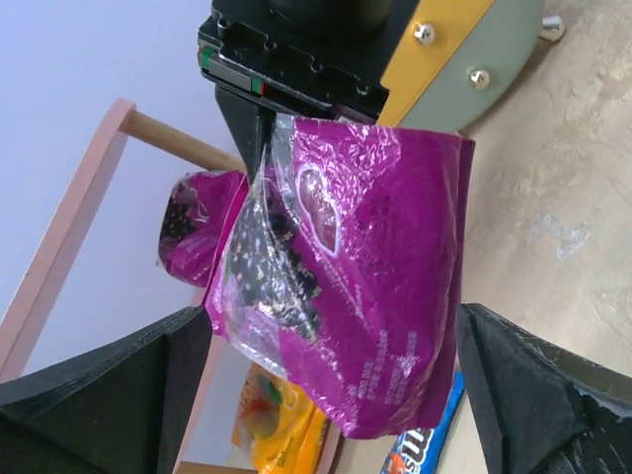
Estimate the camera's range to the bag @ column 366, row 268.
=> It's 16.9 cm away.
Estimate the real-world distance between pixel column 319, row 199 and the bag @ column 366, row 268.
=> About 3.4 cm, straight-line.
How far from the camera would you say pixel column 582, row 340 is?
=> Roughly 28.8 cm.
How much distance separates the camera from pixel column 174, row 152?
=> 52.3 cm.
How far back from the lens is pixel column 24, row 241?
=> 68.5 cm or so.
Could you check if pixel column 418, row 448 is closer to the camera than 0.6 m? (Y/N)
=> Y
